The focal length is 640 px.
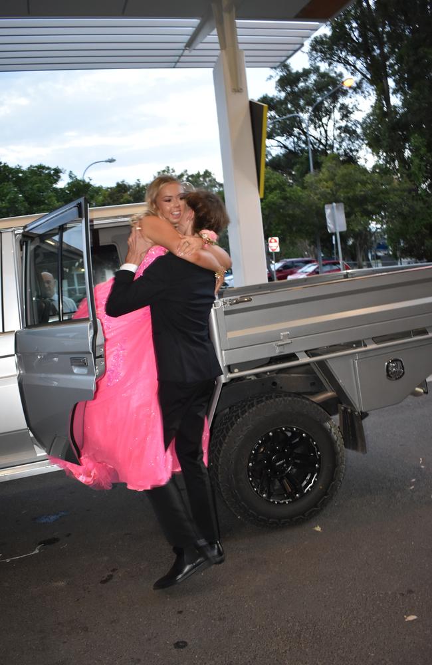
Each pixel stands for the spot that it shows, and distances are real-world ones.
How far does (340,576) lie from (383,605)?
1.16 ft

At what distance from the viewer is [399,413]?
20.9 feet

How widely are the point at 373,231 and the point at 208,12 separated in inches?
1303

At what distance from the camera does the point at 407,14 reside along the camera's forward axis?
36656mm

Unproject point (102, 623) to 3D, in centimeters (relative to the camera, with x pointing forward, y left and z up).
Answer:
(318, 56, -143)

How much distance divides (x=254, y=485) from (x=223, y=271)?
1.33m

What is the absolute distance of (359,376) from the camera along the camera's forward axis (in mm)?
4121

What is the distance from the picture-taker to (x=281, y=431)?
13.1 ft

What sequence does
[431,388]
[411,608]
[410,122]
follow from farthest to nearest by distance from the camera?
[410,122] → [431,388] → [411,608]

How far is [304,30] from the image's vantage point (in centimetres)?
1141

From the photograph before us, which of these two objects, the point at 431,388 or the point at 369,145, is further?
the point at 369,145

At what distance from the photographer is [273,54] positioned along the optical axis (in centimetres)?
1246

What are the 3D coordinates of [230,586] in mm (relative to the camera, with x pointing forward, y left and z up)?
(3418, -76, -1346)

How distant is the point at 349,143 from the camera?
4897 cm

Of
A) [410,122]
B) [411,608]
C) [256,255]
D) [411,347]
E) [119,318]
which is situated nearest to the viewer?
[411,608]

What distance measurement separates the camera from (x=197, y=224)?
3512mm

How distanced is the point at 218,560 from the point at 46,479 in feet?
8.31

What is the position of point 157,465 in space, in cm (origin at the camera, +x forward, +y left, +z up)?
(340, 31, -70)

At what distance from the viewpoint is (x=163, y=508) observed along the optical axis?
3.46 m

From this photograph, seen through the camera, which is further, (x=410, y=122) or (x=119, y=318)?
(x=410, y=122)

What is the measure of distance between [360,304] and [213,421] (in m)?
1.21

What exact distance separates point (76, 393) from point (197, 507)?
0.93 m
